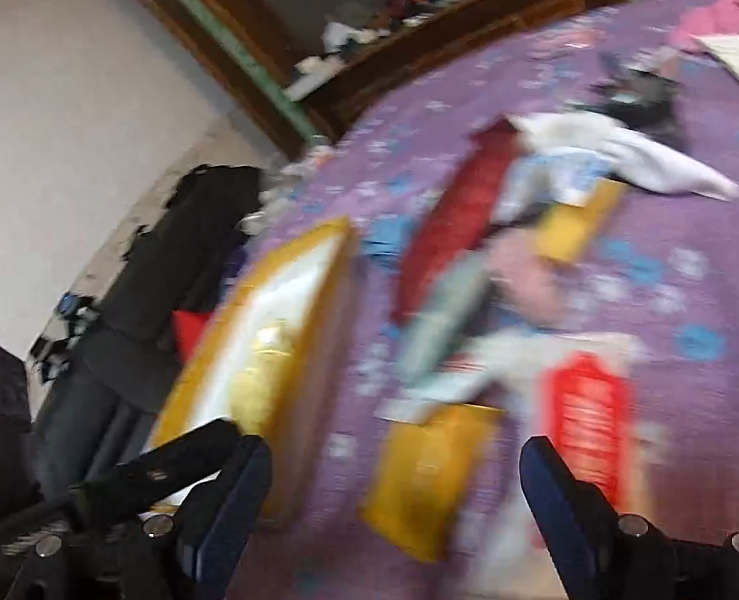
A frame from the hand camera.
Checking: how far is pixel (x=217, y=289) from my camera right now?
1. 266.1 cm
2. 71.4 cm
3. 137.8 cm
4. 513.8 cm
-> 3.
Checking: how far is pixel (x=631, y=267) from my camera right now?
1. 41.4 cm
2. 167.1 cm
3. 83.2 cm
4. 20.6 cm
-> 4.
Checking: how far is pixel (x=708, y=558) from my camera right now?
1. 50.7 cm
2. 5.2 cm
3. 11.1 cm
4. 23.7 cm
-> 2.
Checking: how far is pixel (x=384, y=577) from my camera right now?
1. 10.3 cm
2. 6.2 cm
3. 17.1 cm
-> 3.
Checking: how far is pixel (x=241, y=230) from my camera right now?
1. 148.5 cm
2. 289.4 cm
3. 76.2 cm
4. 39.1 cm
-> 1.
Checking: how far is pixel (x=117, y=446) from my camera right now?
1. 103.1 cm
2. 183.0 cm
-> 1.
